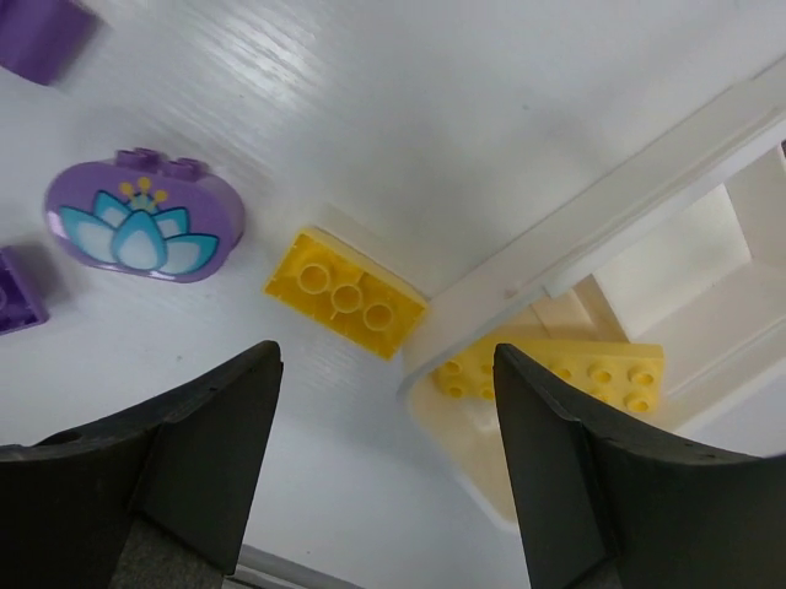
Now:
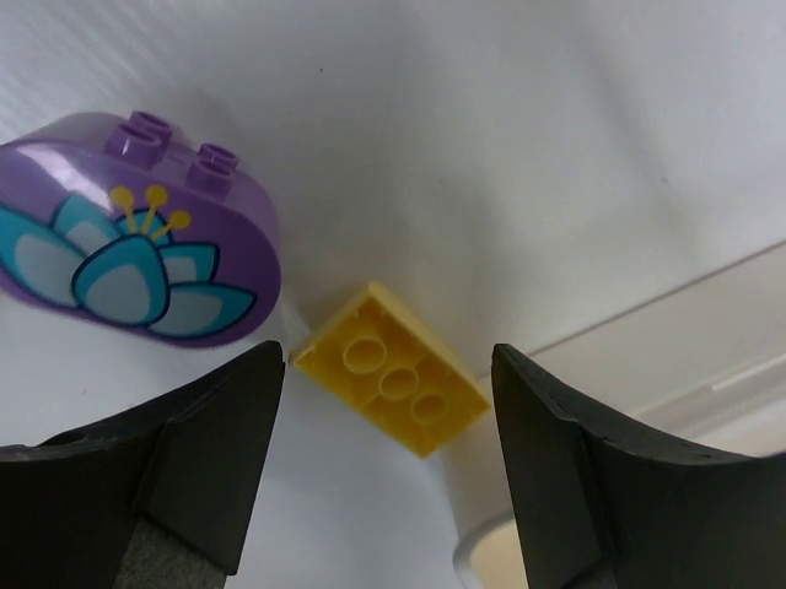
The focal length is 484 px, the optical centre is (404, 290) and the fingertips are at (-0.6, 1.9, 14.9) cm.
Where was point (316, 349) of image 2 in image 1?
[276, 278]
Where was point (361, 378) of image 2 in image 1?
[317, 297]
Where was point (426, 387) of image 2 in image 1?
[370, 298]
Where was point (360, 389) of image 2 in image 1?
[320, 307]
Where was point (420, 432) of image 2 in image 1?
[379, 339]
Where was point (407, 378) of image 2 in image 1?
[352, 293]
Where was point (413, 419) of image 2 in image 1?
[368, 327]
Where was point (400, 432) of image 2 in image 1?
[364, 340]
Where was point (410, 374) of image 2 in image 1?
[353, 290]
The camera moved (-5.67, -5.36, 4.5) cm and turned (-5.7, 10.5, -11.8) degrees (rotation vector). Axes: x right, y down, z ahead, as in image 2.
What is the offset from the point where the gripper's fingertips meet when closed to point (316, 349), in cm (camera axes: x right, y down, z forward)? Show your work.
In image 1: (276, 278)
Lens distortion: small
Without the rotation = (276, 278) rotated by (5.7, -10.5, 11.8) degrees = (185, 190)
Parallax in y = 190 - 349 = -159 px
Pixels from centre = 190 - 290 = -100 px
Depth = (focal length * move down - pixels from centre * move ahead) / parallax = (484 * (-5.36) - (-100) * 4.5) / (-159) = (-2594.24 - (-450)) / (-159) = -2144.24 / (-159) = 13.5 cm
Right of the camera = (x - centre x) * depth / focal length = (316 - 404) * 13.5 / 484 = -2.5 cm
Down from the camera = (y - centre y) * depth / focal length = (349 - 290) * 13.5 / 484 = 1.6 cm
From the fingertips = (right, down, depth) - fingertips = (-2.5, 1.6, 13.5) - (-0.6, 1.9, 14.9) = (-1.9, -0.3, -1.4) cm
Is that point where the fingertips would close? maybe
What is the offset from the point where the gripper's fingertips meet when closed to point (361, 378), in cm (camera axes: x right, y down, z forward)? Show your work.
In image 1: (317, 297)
Lens distortion: small
Without the rotation = (317, 297) rotated by (5.7, -10.5, 11.8) degrees = (227, 220)
Parallax in y = 220 - 378 = -158 px
Pixels from centre = 220 - 290 = -70 px
Depth = (focal length * move down - pixels from centre * move ahead) / parallax = (484 * (-5.36) - (-70) * 4.5) / (-158) = (-2594.24 - (-315)) / (-158) = -2279.24 / (-158) = 14.4 cm
Right of the camera = (x - centre x) * depth / focal length = (361 - 404) * 14.4 / 484 = -1.3 cm
Down from the camera = (y - centre y) * depth / focal length = (378 - 290) * 14.4 / 484 = 2.6 cm
From the fingertips = (right, down, depth) - fingertips = (-1.3, 2.6, 14.4) - (-0.6, 1.9, 14.9) = (-0.7, 0.7, -0.5) cm
Is that point where the fingertips would close? yes
